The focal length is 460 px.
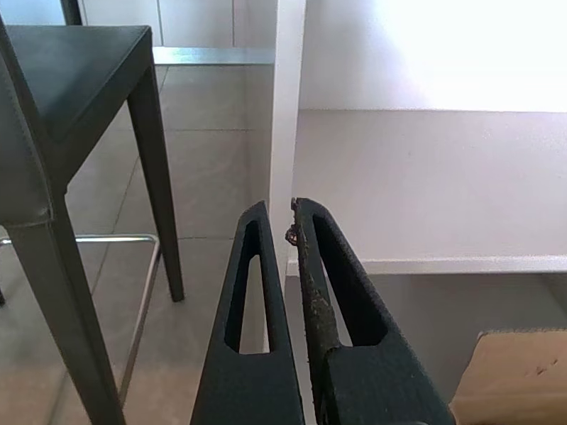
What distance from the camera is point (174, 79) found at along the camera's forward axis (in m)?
2.02

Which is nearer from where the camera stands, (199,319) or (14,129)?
(14,129)

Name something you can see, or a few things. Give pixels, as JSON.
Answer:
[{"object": "chrome footrest", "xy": [116, 239]}]

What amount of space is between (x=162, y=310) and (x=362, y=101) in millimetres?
590

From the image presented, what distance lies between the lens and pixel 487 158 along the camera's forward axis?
1.943 ft

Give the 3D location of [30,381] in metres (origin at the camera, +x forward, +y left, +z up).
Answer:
(0.808, 0.469, -0.313)

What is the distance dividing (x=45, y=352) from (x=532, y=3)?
0.99 metres

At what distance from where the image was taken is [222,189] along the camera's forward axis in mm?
1349

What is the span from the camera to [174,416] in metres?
0.77

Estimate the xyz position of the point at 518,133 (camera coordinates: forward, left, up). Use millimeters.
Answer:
(652, -321, 108)

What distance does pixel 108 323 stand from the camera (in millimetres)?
922

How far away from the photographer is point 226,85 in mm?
1989

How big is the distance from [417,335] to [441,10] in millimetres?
502

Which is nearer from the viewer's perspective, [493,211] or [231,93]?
[493,211]

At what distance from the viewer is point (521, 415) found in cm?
61.2

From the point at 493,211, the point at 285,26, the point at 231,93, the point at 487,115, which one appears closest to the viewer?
the point at 285,26

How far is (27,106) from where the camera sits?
1.042 ft

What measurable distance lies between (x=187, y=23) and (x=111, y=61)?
1511 millimetres
